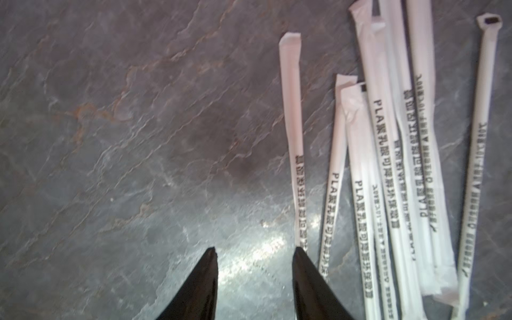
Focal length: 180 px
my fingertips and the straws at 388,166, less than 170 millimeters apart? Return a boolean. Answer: true
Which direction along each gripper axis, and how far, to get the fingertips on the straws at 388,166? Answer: right by 102 millimeters; up by 21 millimeters; forward by 58 millimeters
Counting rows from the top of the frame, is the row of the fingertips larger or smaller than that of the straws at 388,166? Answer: larger
